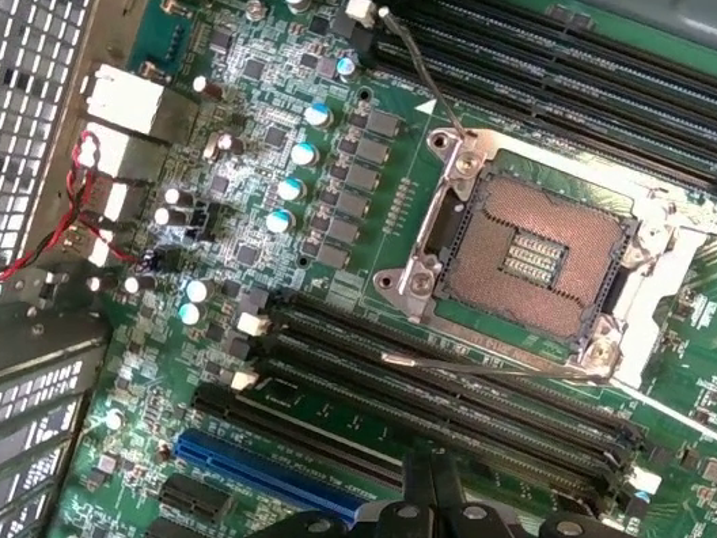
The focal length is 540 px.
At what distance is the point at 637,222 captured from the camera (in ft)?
0.61

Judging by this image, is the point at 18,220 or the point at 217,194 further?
the point at 217,194

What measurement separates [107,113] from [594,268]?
0.18m

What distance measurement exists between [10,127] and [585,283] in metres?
0.19

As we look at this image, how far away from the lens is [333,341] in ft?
0.67

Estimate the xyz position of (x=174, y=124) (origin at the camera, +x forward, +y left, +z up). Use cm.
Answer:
(19.5, 6.6, 5.2)

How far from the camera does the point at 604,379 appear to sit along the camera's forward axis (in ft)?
0.62

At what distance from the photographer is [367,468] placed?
20.1 cm

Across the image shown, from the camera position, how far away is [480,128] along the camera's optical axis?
7.65 inches

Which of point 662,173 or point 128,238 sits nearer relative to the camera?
point 662,173

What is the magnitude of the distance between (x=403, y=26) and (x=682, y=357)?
0.16m

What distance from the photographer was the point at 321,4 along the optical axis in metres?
0.20

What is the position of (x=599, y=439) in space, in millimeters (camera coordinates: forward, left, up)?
(194, -90, -63)

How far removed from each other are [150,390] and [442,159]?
14.8cm

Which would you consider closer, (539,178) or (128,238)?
(539,178)

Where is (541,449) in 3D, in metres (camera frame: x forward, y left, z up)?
(0.197, -0.069, -0.068)

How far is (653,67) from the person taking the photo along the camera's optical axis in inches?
7.09

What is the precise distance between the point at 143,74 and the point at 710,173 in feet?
0.68

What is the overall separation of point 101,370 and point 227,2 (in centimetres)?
15.4

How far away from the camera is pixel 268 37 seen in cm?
20.2

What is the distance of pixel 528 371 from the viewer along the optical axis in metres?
0.20
